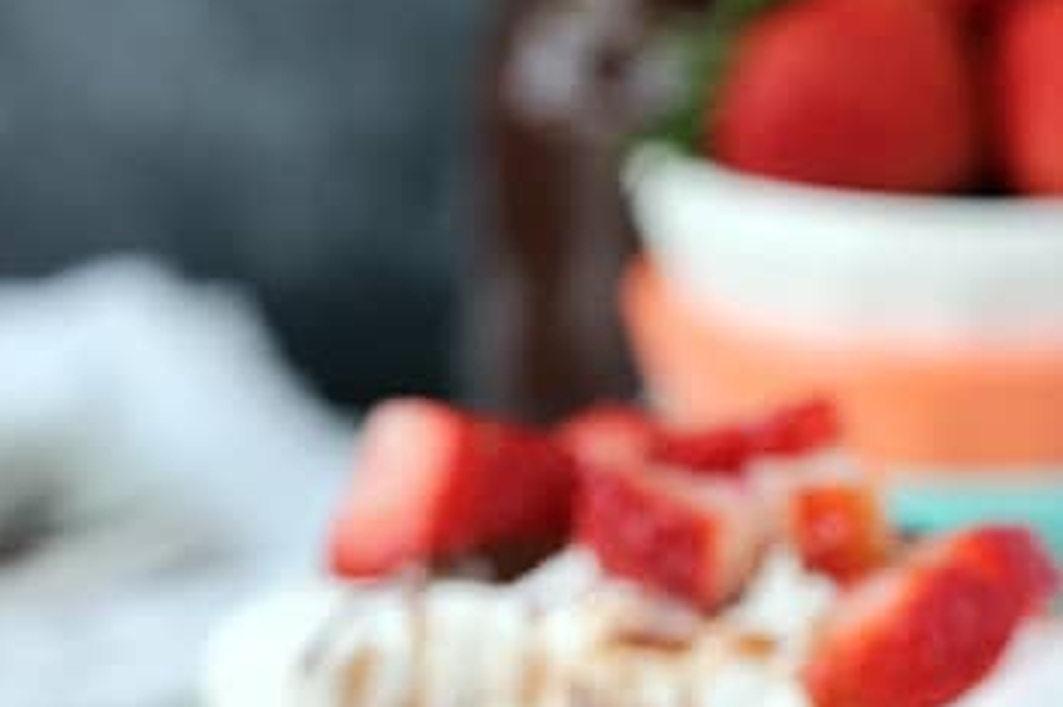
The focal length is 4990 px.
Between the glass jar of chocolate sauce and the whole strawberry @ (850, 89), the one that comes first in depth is the whole strawberry.
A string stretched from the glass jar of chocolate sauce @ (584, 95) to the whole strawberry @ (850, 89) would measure 6.1 inches.
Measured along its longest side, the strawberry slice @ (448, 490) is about 1.1 inches.
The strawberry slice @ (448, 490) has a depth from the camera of 23.4 inches.
